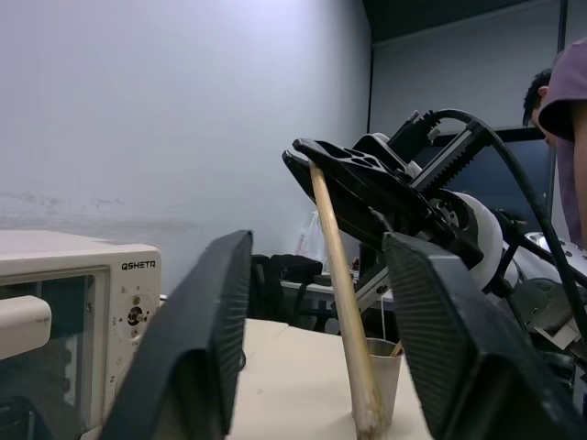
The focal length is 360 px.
- more distant: the spot at pixel column 543, row 229 or the spot at pixel column 306, row 181: the spot at pixel column 543, row 229
- sensor-to-spot at pixel column 335, row 180 distance: 16 centimetres
- the spot at pixel column 479, row 241/the spot at pixel column 15, row 411 closer to camera: the spot at pixel column 479, row 241
- the spot at pixel column 268, row 324 camera distance: 81 centimetres
- the spot at pixel column 203, row 412 distance from viewpoint: 7 centimetres
- d(the spot at pixel column 306, row 181, the spot at pixel column 15, row 411): 27 centimetres
